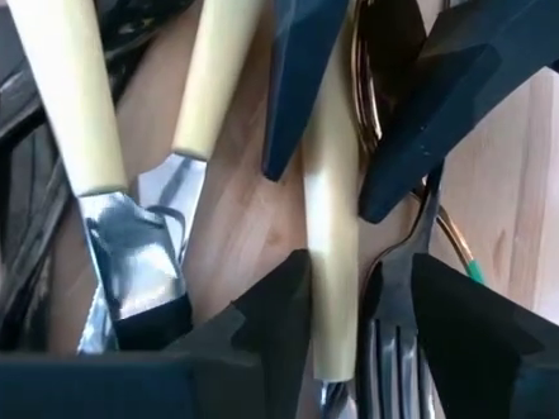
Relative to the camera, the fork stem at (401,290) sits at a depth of 11.7cm.
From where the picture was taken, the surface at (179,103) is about 10.9cm away.
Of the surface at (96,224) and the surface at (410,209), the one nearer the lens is the surface at (96,224).
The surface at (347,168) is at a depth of 10.4cm.
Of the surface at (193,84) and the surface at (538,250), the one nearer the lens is the surface at (193,84).
